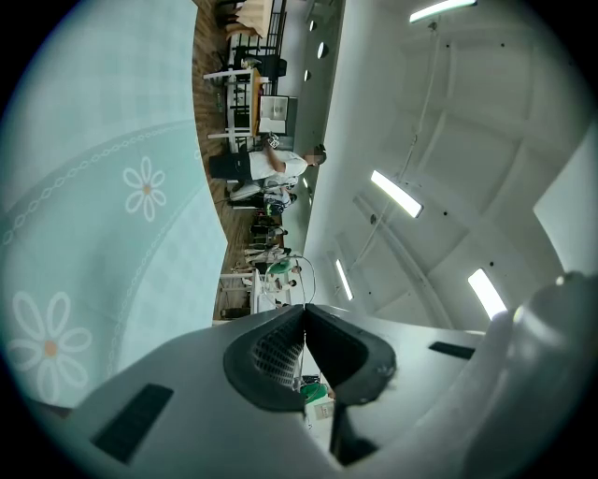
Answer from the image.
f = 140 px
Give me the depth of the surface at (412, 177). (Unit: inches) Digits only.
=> 88.6
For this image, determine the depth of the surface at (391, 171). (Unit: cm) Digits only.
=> 277.2
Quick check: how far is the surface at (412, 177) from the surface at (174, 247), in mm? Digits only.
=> 3444
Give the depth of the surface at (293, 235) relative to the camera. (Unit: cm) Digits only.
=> 545.3
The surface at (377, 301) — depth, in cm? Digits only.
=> 337.0
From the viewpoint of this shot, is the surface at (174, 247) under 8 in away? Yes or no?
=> no
